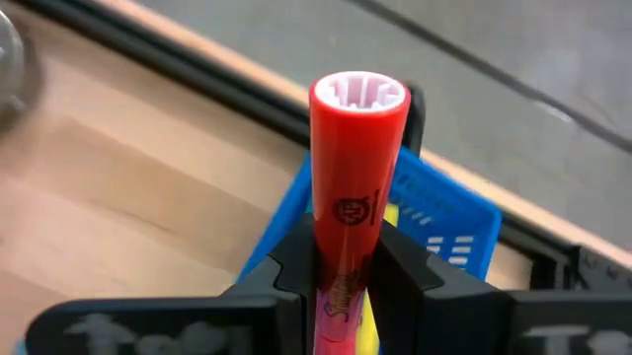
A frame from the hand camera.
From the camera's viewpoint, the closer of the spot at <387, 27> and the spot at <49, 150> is the spot at <49, 150>.
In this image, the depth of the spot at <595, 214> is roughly 104.5 centimetres.
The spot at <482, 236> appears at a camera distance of 18.7 centimetres.
